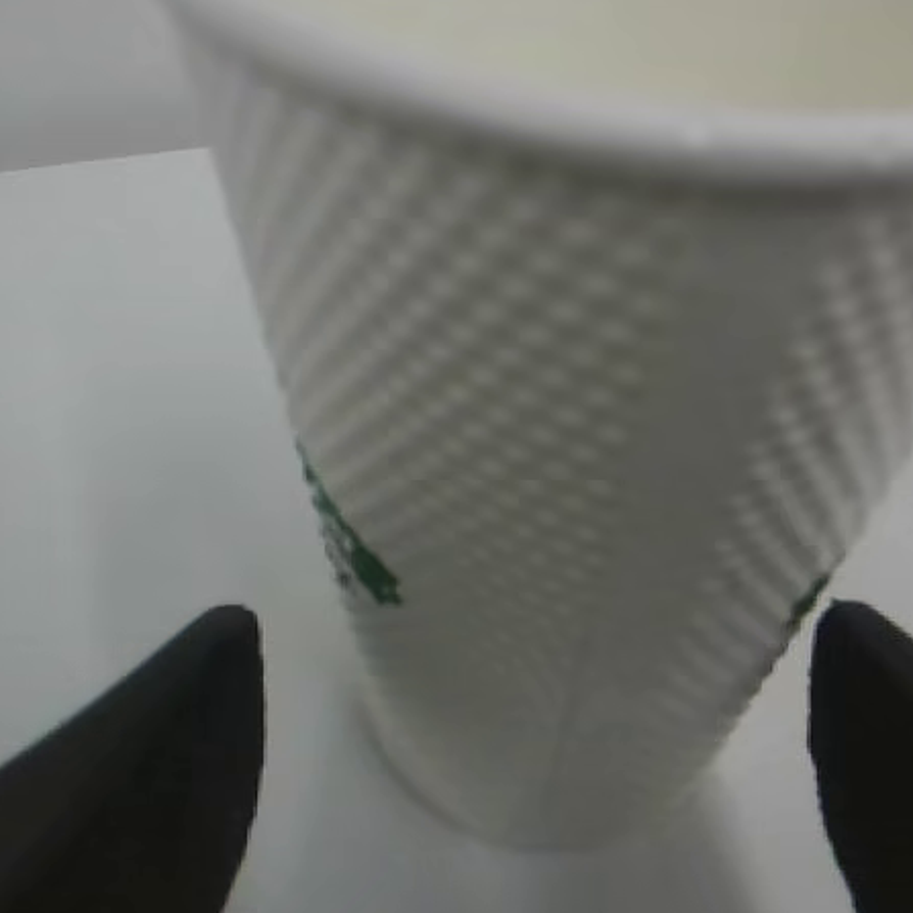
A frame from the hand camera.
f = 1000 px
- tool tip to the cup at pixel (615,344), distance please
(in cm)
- 6.8 centimetres.
